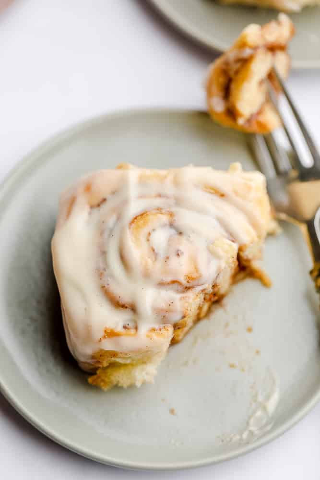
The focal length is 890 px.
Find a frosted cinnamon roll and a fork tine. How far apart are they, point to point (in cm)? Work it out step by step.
Frosted cinnamon roll: at (149, 259), depth ≈ 33.5 cm
Fork tine: at (262, 155), depth ≈ 39.8 cm
Gap across the image ≈ 6.7 cm
Depth gap = 39.8 - 33.5 = 6.3 cm
Total distance = sqrt(gap across the image^2 + depth gap^2) = sqrt(6.7^2 + 6.3^2) = 9.2 cm
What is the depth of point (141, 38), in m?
0.43
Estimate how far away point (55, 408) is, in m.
0.34
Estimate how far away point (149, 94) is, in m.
0.42
